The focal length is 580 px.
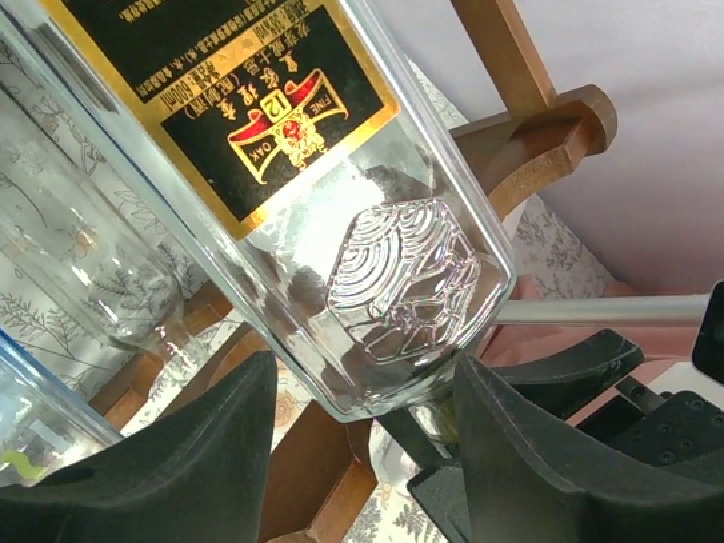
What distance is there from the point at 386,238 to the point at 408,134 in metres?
0.024

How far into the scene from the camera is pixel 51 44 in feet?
0.336

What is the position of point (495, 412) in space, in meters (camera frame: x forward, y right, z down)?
(0.099, 0.023, 0.025)

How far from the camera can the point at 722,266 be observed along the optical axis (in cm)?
69.0

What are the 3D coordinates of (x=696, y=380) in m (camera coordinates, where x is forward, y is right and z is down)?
(0.237, 0.142, 0.046)

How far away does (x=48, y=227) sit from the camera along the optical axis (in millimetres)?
361

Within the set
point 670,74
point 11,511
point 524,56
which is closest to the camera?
point 11,511

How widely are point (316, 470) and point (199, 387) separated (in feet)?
0.408

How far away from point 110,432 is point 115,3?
0.560 ft

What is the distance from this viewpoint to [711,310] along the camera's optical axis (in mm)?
233

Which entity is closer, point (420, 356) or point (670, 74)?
point (420, 356)

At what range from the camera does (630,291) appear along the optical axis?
2.601 ft

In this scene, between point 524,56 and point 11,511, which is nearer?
point 11,511

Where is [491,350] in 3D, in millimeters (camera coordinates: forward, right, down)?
(580, 132, 81)

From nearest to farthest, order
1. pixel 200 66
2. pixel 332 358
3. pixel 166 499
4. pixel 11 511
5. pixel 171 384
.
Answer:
pixel 11 511
pixel 166 499
pixel 200 66
pixel 332 358
pixel 171 384

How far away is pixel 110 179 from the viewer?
1.270 feet

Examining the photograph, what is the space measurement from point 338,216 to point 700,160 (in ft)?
1.792

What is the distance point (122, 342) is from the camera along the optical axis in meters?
0.385

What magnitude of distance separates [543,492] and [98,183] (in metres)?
0.379

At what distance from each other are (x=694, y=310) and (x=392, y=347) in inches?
13.91

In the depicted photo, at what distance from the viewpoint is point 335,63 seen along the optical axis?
11.9cm

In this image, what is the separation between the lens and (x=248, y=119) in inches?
4.48

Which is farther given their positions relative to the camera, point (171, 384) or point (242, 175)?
point (171, 384)
